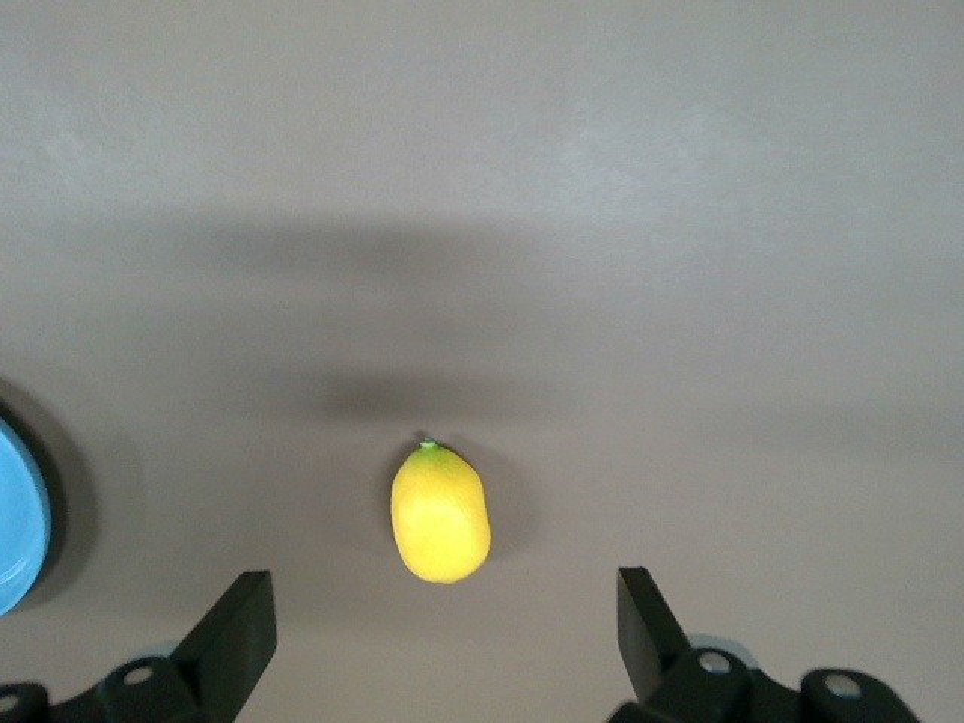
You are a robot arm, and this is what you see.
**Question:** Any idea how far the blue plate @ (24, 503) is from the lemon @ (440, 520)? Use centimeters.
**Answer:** roughly 29 cm

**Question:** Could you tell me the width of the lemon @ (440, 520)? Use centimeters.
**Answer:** roughly 6 cm

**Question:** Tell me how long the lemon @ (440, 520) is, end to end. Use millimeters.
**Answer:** roughly 86 mm

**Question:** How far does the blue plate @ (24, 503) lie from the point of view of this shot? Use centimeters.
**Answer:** roughly 39 cm

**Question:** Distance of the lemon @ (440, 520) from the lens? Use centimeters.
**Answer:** roughly 34 cm

